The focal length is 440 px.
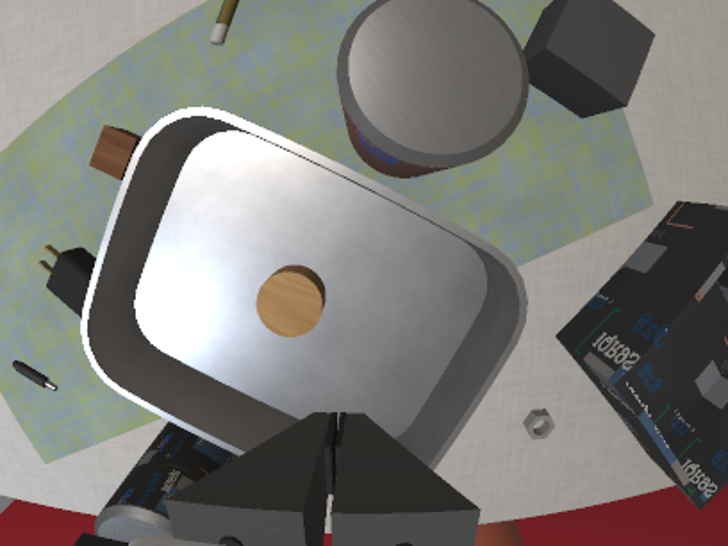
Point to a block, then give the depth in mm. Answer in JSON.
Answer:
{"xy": [115, 150], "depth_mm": 227}

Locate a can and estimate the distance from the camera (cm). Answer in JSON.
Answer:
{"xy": [429, 81], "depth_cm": 13.3}

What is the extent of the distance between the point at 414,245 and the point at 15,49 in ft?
1.114

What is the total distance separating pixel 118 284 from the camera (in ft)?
0.768

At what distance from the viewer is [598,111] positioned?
0.225m

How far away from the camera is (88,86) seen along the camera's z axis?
243 mm

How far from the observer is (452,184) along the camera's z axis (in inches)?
10.20

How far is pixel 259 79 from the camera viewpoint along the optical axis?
0.246 m

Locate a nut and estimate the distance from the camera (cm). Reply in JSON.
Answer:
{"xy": [543, 427], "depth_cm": 28.7}

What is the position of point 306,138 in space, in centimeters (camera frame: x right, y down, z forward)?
(-3.4, -8.1, 25.4)

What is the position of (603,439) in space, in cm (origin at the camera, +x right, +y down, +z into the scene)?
(19.1, 12.8, 29.4)

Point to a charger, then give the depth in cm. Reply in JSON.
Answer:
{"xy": [70, 275], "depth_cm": 23.7}

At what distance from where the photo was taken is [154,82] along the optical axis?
245mm

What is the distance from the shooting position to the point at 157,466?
0.202 m

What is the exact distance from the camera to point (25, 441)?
294mm

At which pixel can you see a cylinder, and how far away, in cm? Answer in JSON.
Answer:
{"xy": [291, 300], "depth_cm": 24.3}

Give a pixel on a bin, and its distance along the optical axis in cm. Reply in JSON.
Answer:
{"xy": [256, 220], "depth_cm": 25.9}

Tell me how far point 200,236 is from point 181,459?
0.439 feet
